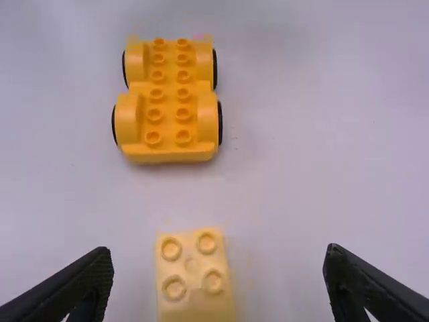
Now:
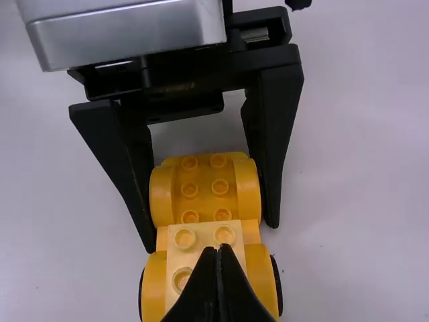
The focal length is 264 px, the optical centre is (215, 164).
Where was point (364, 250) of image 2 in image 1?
[301, 145]
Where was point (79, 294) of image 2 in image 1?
[69, 138]
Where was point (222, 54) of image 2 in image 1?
out of view
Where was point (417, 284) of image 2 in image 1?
[333, 171]
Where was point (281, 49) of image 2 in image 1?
moved
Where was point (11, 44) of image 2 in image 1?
out of view
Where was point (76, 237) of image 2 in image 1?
[73, 102]
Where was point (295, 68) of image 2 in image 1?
moved
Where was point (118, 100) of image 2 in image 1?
out of view
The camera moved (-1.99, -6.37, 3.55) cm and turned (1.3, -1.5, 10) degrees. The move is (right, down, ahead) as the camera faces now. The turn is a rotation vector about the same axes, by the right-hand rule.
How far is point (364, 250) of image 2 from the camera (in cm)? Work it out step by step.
In image 1: (301, 145)
Lens distortion: small
With the camera's turn undone = (301, 145) rotated by (-1.3, 1.5, -10) degrees = (304, 136)
Disparity in y = 136 - 250 = -114 px
Pixels from centre = 136 - 164 = -28 px
Depth = (focal length × move down - pixels from centre × move ahead) / disparity = (264 × (-6.37) - (-28) × 3.55) / (-114) = (-1681.68 - (-99.4)) / (-114) = -1582.28 / (-114) = 13.9 cm
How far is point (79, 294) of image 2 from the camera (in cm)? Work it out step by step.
In image 1: (69, 138)
Lens distortion: small
With the camera's turn undone = (69, 138) rotated by (-1.3, 1.5, -10) degrees = (76, 169)
Disparity in y = 169 - 294 = -125 px
Pixels from centre = 169 - 164 = 5 px
Depth = (focal length × move down - pixels from centre × move ahead) / disparity = (264 × (-6.37) - 5 × 3.55) / (-125) = (-1681.68 - 17.75) / (-125) = -1699.43 / (-125) = 13.6 cm
